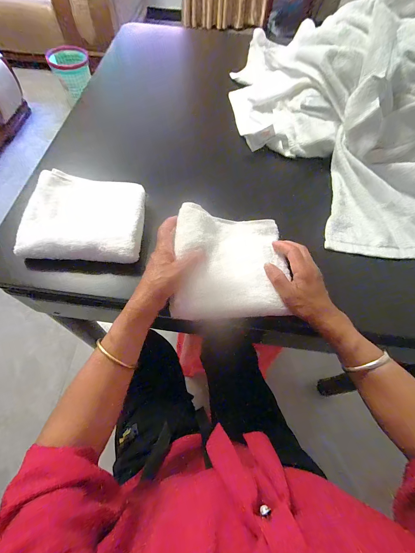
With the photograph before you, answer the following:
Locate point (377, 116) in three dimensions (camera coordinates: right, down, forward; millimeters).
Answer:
(314, -294, 487)

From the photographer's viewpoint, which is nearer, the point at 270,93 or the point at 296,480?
the point at 296,480

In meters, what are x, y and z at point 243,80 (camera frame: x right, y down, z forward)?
(0.096, -0.527, 0.707)

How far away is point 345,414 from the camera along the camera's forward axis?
0.425m

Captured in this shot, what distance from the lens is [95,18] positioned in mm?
1886

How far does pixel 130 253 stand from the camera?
399 millimetres

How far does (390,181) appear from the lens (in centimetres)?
54.2

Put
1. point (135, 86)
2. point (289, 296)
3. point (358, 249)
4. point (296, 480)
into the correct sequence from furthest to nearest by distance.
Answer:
point (135, 86), point (358, 249), point (289, 296), point (296, 480)

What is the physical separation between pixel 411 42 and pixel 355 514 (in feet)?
2.467

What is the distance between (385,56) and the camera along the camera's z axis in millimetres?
488

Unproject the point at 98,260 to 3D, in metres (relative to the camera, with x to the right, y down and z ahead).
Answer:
(-0.179, -0.025, 0.398)

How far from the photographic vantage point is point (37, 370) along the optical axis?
102.5 cm

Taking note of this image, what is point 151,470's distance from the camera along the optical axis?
0.389m

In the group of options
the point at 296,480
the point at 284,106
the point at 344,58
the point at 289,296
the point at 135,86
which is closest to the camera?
the point at 296,480

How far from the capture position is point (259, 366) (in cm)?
54.3

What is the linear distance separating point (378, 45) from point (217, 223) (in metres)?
0.456

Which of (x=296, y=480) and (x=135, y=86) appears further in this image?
(x=135, y=86)

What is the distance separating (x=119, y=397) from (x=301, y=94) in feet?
2.280

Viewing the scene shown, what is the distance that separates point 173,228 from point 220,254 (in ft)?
0.270

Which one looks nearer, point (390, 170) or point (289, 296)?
point (289, 296)

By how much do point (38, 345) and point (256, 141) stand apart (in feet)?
3.859

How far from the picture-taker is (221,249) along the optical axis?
39.3cm

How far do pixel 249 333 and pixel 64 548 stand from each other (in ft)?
1.495
